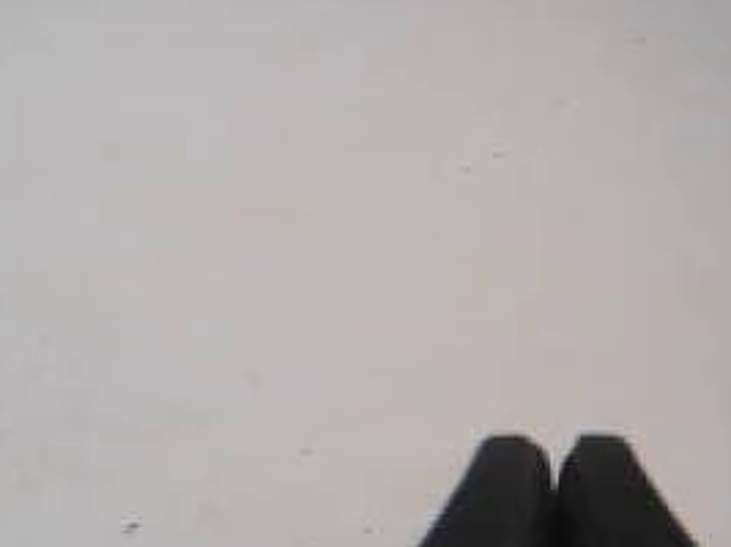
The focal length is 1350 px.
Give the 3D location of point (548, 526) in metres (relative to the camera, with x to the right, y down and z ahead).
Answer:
(0.013, 0.019, 0.099)

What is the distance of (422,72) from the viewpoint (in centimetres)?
57.0

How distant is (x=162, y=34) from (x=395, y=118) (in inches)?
5.79

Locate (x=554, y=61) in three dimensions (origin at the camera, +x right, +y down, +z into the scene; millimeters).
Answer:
(79, -90, 564)

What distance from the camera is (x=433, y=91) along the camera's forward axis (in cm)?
55.5

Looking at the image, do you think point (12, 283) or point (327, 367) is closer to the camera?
point (327, 367)

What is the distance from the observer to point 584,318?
423mm

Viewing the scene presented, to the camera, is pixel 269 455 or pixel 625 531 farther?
pixel 269 455

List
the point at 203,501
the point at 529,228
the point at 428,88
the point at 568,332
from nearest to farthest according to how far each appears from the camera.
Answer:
1. the point at 203,501
2. the point at 568,332
3. the point at 529,228
4. the point at 428,88

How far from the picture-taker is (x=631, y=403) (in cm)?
38.9

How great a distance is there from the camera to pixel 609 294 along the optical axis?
43.1 cm

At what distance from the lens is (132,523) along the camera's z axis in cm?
38.1

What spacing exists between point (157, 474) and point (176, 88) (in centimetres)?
23.5

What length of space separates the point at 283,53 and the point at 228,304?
0.18 metres

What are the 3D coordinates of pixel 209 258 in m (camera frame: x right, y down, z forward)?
(-0.053, -0.005, 0.479)

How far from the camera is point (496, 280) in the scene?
1.461 feet

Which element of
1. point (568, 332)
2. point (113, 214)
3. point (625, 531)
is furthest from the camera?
point (113, 214)

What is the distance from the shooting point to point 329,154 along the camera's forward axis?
1.726 feet

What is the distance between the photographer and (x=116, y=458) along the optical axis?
1.323 feet

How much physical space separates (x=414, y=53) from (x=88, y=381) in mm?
226

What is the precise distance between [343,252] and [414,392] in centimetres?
8.0

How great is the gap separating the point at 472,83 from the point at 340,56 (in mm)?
67
